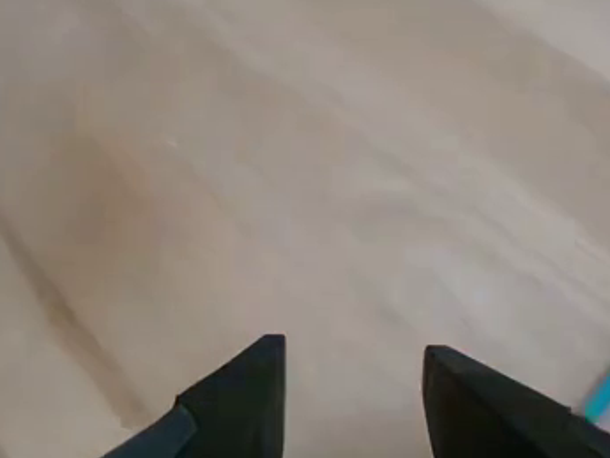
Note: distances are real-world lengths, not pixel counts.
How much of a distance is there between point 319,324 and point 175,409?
0.373 ft

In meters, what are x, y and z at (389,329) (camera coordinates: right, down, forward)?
(0.027, 0.032, 0.179)

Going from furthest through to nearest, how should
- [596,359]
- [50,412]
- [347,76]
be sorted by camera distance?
[347,76]
[50,412]
[596,359]

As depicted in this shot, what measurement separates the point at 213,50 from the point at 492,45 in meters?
0.11

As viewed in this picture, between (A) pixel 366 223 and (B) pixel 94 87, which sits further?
(B) pixel 94 87

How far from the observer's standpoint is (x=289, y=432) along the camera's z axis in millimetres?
174

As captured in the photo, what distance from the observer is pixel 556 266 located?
176 millimetres

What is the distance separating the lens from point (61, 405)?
0.632ft

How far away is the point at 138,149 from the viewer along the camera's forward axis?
22.4 cm

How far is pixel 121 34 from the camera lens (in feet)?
0.81

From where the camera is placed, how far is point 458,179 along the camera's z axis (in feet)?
0.63

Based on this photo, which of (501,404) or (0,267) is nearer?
(501,404)

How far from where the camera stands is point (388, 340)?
7.01 inches

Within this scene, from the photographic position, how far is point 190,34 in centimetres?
23.9

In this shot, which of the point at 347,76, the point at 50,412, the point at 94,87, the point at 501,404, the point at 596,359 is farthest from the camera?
the point at 94,87

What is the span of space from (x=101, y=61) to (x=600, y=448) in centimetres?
23.7

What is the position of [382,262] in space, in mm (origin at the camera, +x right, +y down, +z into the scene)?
(25, 11, 188)

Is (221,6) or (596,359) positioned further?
(221,6)

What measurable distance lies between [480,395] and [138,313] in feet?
0.48

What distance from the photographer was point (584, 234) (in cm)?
17.7

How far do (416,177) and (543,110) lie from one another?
0.05 m

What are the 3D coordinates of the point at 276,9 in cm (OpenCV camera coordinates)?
(-1.1, -8.8, 23.4)

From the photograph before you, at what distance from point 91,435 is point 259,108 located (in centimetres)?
13.0
